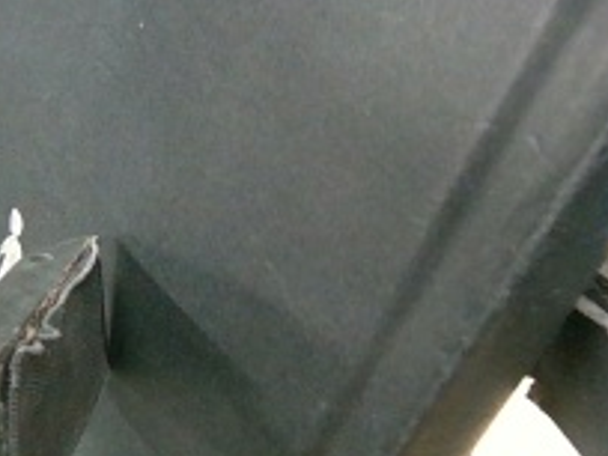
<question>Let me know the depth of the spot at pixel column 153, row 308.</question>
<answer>Looks like 8.2 cm.</answer>
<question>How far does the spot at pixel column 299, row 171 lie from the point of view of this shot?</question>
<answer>Close to 6.9 cm.</answer>
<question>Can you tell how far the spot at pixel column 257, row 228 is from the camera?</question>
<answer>7.2 cm, roughly.</answer>
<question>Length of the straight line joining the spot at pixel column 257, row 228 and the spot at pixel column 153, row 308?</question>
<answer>Close to 2.0 cm.</answer>
